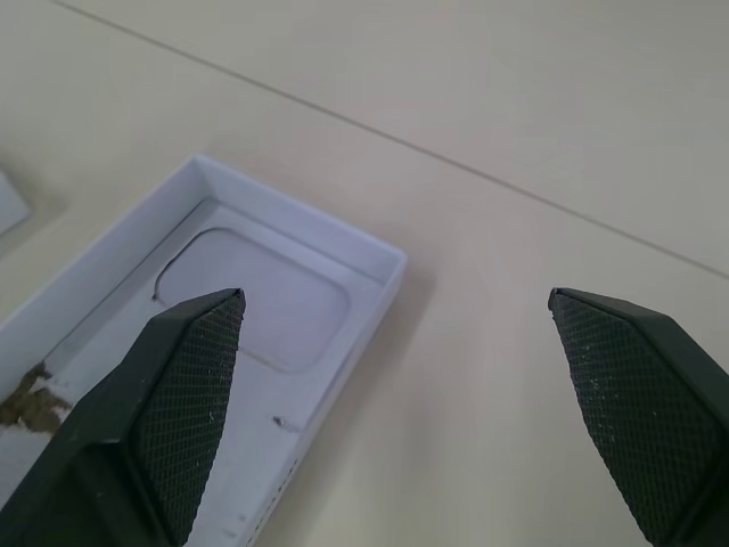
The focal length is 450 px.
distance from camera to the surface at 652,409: 69 millimetres
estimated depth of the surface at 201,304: 85 millimetres
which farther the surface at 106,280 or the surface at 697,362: The surface at 106,280
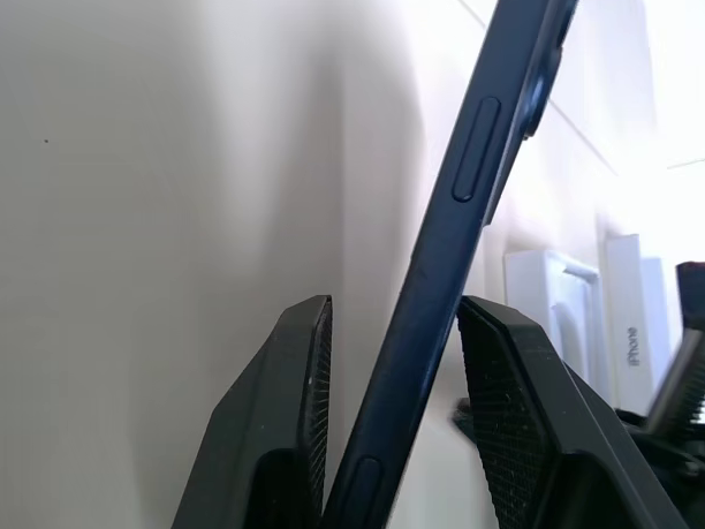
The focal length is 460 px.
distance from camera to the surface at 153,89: 97 millimetres
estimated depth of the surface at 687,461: 144 millimetres
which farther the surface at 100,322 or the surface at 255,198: The surface at 255,198
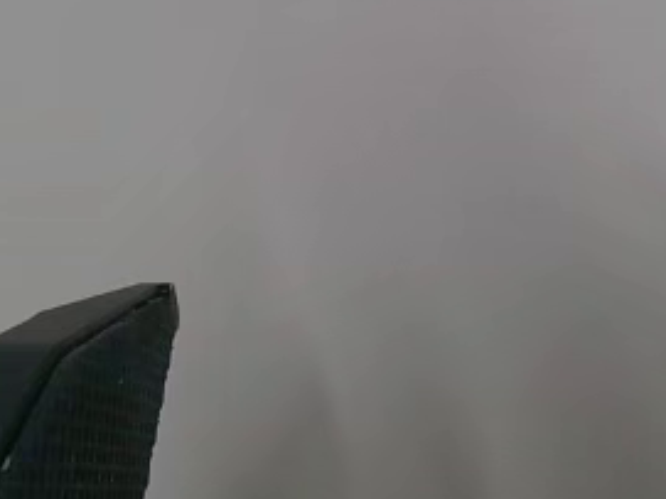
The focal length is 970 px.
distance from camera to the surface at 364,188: 173 millimetres
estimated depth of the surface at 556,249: 163 millimetres
